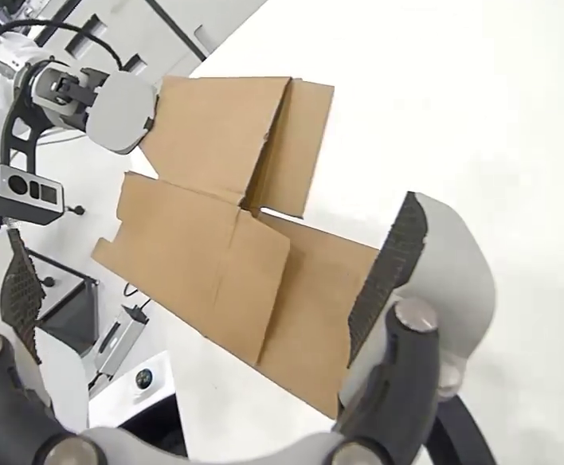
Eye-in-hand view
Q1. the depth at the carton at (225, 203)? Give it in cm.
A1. ~21.4 centimetres

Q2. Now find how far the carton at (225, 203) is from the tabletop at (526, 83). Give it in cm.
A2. ~30.5 centimetres

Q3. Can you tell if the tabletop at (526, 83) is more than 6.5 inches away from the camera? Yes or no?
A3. yes

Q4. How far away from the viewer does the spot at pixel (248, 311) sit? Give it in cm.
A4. ~20.4 centimetres

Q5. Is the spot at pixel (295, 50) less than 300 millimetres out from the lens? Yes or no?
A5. no

